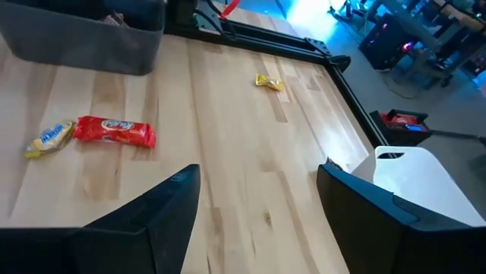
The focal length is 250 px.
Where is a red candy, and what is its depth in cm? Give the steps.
Location: (96, 129)
Edge pixels: (114, 140), (116, 120)
Span in pixels = √((116 − 114)² + (140 − 120)²) = 20 px
Real span ≈ 2.4 cm
Distance from the camera = focal length × real span / span in pixels = 250 × 2.4 / 20 = 30.0 cm
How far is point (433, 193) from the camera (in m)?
0.380
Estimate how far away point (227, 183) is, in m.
0.319
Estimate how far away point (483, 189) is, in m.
2.169
